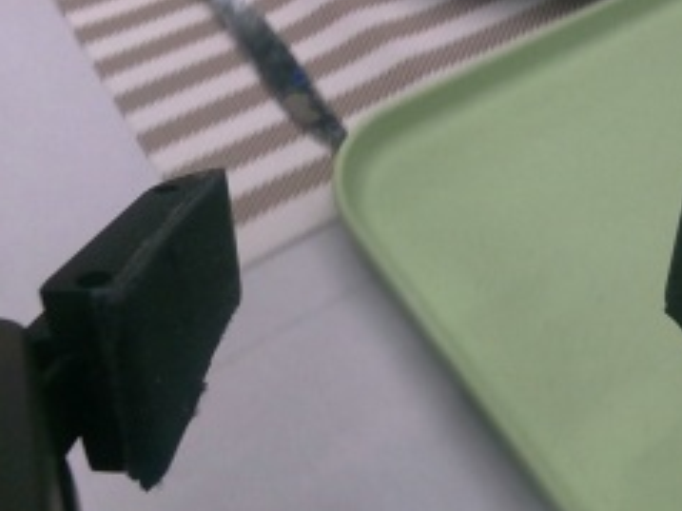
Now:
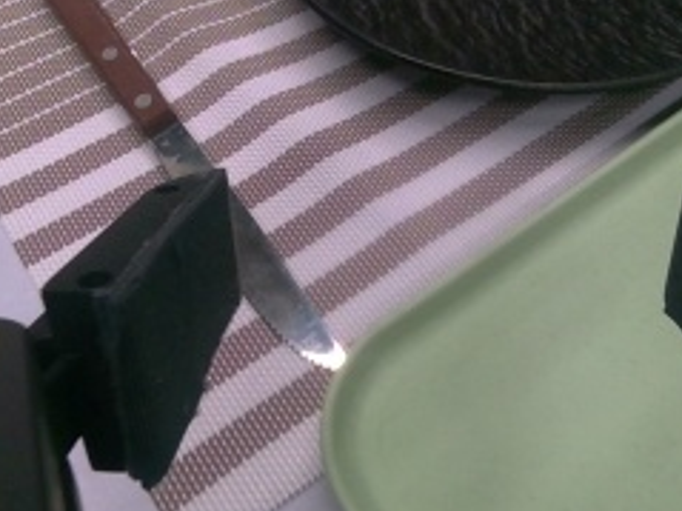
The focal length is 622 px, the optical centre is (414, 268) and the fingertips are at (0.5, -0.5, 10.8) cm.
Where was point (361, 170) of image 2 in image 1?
[380, 22]
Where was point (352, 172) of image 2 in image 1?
[372, 23]
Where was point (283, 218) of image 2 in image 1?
[314, 53]
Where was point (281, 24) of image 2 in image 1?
out of view
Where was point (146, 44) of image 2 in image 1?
out of view
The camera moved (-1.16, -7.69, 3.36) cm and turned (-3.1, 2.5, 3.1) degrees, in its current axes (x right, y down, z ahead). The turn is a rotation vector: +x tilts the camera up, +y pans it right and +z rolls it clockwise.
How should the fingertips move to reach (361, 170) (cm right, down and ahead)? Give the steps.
In image 1: (380, 22)
Lens distortion: small
Without the rotation = (380, 22) rotated by (3.1, -2.5, -3.1) degrees = (337, -16)
Disparity in y = -16 - 170 = -186 px
Pixels from centre = -16 - 268 = -284 px
Depth = (focal length * move down - pixels from centre * move ahead) / disparity = (622 * (-7.69) - (-284) * 3.36) / (-186) = (-4783.18 - (-954.24)) / (-186) = -3828.94 / (-186) = 20.6 cm
Right of the camera = (x - centre x) * depth / focal length = (361 - 414) * 20.6 / 622 = -1.8 cm
Down from the camera = (y - centre y) * depth / focal length = (170 - 268) * 20.6 / 622 = -3.2 cm
Offset = (right, down, depth) - fingertips = (-1.8, -3.2, 20.6) - (0.5, -0.5, 10.8) = (-2.3, -2.7, 9.8) cm
Is that point where the fingertips would close? no
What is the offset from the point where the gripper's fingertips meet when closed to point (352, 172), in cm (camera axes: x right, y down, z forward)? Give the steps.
In image 1: (372, 23)
Lens distortion: small
Without the rotation = (372, 23) rotated by (3.1, -2.5, -3.1) degrees = (329, -14)
Disparity in y = -14 - 172 = -186 px
Pixels from centre = -14 - 268 = -282 px
Depth = (focal length * move down - pixels from centre * move ahead) / disparity = (622 * (-7.69) - (-282) * 3.36) / (-186) = (-4783.18 - (-947.52)) / (-186) = -3835.66 / (-186) = 20.6 cm
Right of the camera = (x - centre x) * depth / focal length = (352 - 414) * 20.6 / 622 = -2.1 cm
Down from the camera = (y - centre y) * depth / focal length = (172 - 268) * 20.6 / 622 = -3.2 cm
Offset = (right, down, depth) - fingertips = (-2.1, -3.2, 20.6) - (0.5, -0.5, 10.8) = (-2.6, -2.7, 9.8) cm
Is that point where the fingertips would close? no
